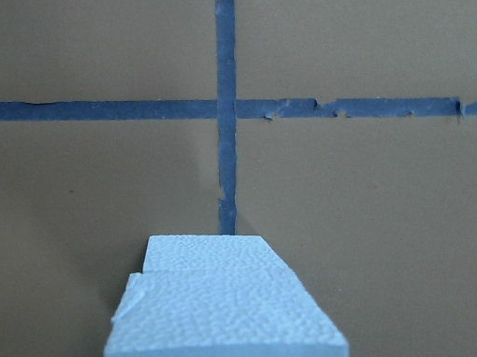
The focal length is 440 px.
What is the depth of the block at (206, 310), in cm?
13.2
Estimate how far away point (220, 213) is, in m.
0.23
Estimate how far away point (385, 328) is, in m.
0.24
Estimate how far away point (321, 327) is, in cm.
12.0
